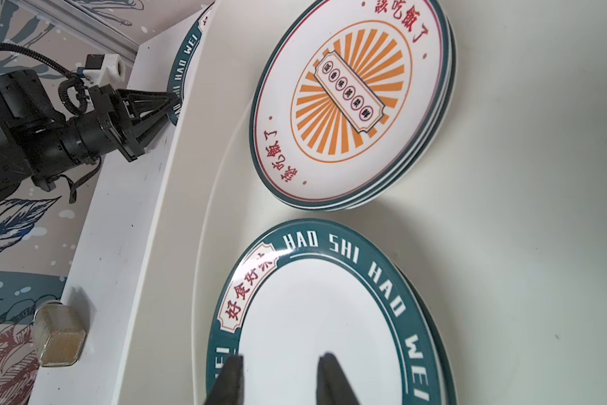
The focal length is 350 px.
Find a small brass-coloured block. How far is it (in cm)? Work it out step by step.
Pixel: (60, 333)
Endpoints: (59, 302), (59, 366)
Size in pixels = 366 - 302 = 64 px
True size ≈ 9.3 cm
Distance = focal length · true size / size in pixels = 350 · 9.3 / 64 = 50.9 cm
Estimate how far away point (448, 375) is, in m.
0.174
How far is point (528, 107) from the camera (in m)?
0.199
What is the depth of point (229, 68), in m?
0.328
